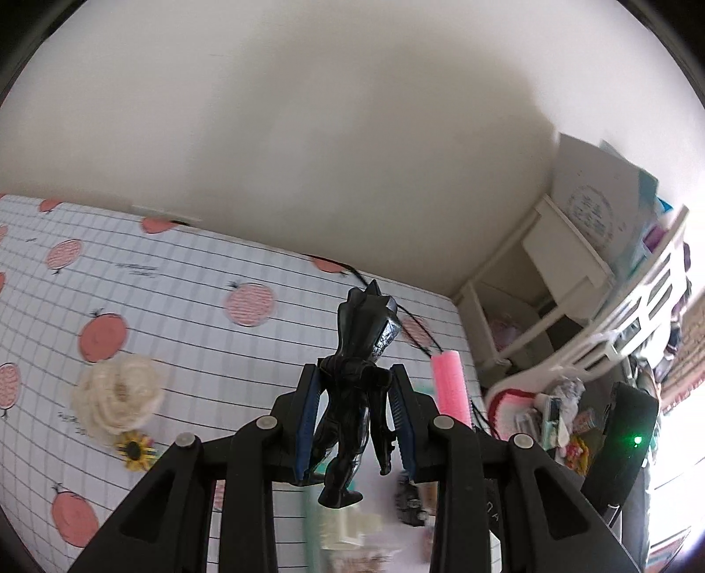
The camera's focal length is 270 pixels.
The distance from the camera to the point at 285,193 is four hundred twelve millimetres.
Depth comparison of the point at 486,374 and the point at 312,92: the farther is the point at 486,374.
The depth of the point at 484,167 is three hundred eighty-three millimetres.
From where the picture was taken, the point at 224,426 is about two hundred twenty-six millimetres away.
